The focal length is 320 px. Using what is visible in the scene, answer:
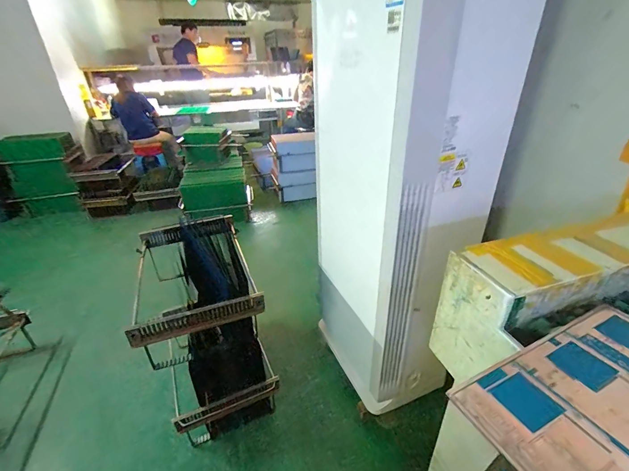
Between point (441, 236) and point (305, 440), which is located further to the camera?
point (305, 440)

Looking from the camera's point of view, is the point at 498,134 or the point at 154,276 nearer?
the point at 498,134

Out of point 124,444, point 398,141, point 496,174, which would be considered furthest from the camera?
point 124,444

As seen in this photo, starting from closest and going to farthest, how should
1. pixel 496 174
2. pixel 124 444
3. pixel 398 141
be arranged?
pixel 398 141 < pixel 496 174 < pixel 124 444

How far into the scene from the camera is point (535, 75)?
3.193 feet

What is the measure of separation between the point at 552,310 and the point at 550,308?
0.034ft

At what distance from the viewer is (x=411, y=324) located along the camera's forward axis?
1.155 meters

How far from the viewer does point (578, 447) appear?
1.176 ft

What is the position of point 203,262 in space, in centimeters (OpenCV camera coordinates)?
(-56.8, 13.9, 165.1)

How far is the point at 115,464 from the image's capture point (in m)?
1.315

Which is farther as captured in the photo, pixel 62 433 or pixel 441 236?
pixel 62 433

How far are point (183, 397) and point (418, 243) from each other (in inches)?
50.56

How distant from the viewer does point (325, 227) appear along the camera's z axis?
5.430ft

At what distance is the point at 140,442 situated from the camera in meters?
1.394

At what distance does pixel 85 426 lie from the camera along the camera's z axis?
143.5cm

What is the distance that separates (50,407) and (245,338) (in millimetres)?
1030

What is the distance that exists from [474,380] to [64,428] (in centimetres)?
176.6

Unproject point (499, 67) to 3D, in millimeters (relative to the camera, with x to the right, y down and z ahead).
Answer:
(471, -429, 817)

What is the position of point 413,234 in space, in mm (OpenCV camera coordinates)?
(297, -2, 970)

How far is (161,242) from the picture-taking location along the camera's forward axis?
154.8cm

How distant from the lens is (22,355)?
5.763ft

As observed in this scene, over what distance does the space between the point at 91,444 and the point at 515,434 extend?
1684 millimetres

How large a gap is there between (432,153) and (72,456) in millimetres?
1800
